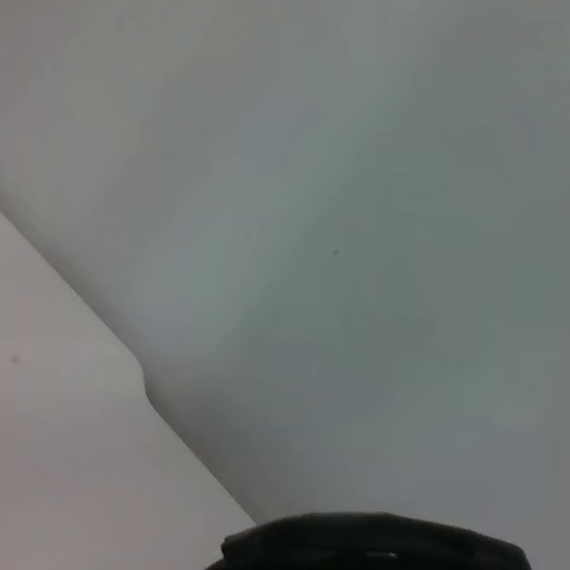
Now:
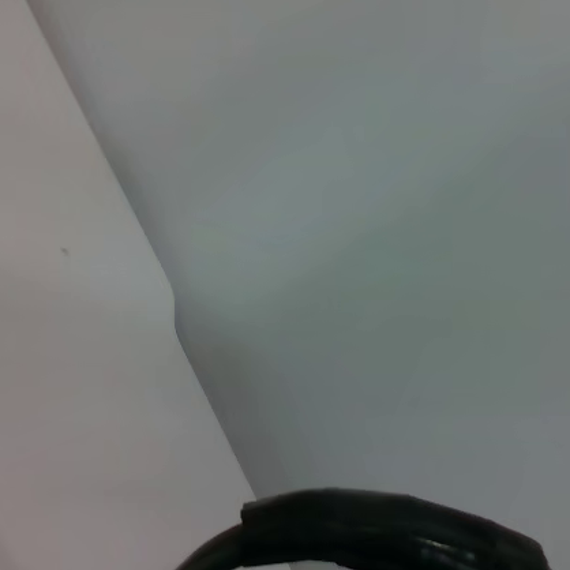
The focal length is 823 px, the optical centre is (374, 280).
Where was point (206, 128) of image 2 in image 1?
[128, 208]
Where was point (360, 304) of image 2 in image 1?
[310, 321]
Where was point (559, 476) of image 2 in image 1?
[535, 420]
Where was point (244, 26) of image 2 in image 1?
[132, 102]
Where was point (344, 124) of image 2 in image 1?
[244, 159]
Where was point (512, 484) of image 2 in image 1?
[496, 443]
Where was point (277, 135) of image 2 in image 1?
[190, 191]
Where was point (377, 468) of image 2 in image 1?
[372, 471]
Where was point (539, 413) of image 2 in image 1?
[499, 366]
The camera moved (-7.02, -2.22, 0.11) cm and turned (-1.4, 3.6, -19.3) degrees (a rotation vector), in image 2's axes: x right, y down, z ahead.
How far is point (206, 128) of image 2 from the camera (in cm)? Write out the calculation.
Same point in image 1: (128, 208)
Lens distortion: small
Without the rotation = (128, 208) rotated by (1.4, -3.6, 19.3) degrees = (113, 98)
Disparity in x = 113 - 206 = -93 px
Pixels from centre = 113 - 374 = -261 px
Depth = (focal length * move right - pixels from centre * move ahead) / disparity = (823 * (-7.02) - (-261) * 0.11) / (-93) = (-5777.46 - (-28.71)) / (-93) = -5748.75 / (-93) = 61.8 cm
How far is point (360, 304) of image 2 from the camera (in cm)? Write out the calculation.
Same point in image 1: (310, 321)
Lens distortion: small
Without the rotation = (310, 321) rotated by (1.4, -3.6, 19.3) degrees = (252, 269)
Disparity in x = 252 - 360 = -108 px
Pixels from centre = 252 - 374 = -122 px
Depth = (focal length * move right - pixels from centre * move ahead) / disparity = (823 * (-7.02) - (-122) * 0.11) / (-108) = (-5777.46 - (-13.42)) / (-108) = -5764.04 / (-108) = 53.4 cm
